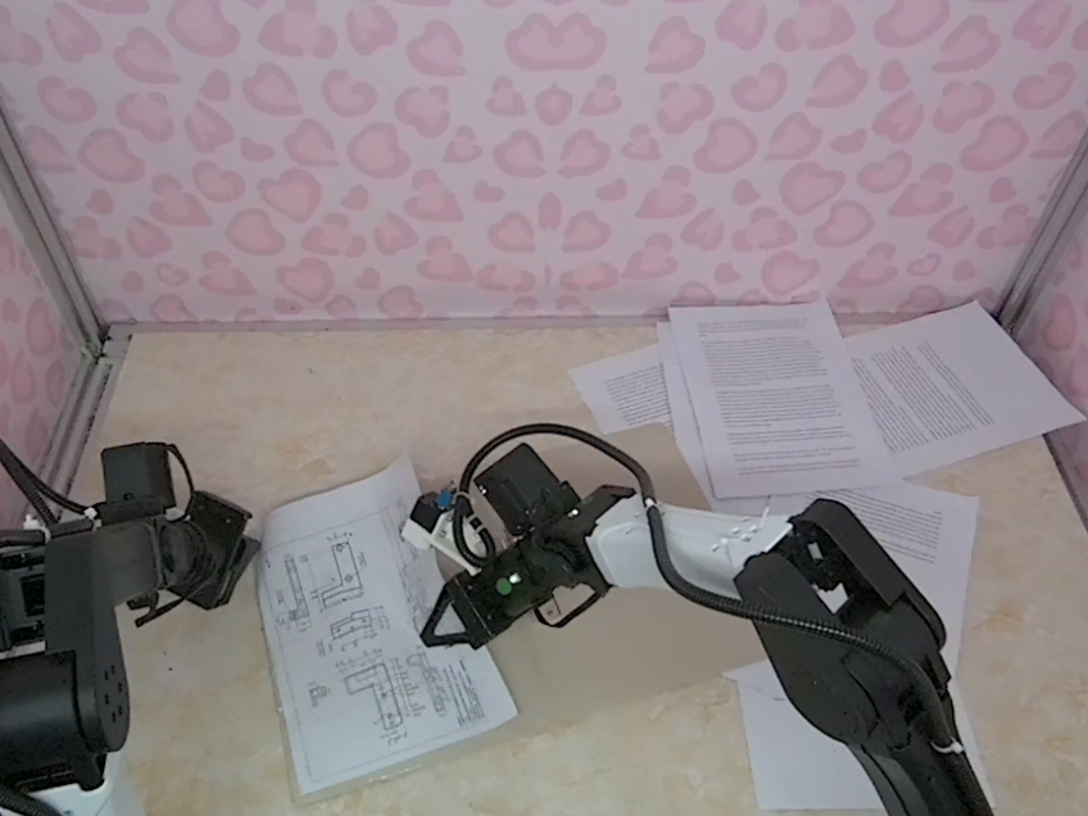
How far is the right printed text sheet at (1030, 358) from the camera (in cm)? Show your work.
Opposite edges: (974, 299), (1087, 418)
Actual span ≈ 20.4 cm
Span in pixels = √((1087 - 974)² + (418 - 299)²) = 164 px
Focal length ≈ 960 px
Depth = focal length × actual span / span in pixels = 960 × 20.4 / 164 = 119.4 cm
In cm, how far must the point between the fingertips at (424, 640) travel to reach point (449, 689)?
5.4
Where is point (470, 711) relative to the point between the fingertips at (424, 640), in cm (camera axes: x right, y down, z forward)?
4.7, 5.8, -3.7
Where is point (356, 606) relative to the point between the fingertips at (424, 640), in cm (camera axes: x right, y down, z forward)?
-7.2, -2.8, 3.1
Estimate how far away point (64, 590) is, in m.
0.538
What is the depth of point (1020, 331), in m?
1.247
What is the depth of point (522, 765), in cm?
88.0
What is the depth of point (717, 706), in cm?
91.1
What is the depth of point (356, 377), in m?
1.194
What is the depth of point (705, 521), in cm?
68.6
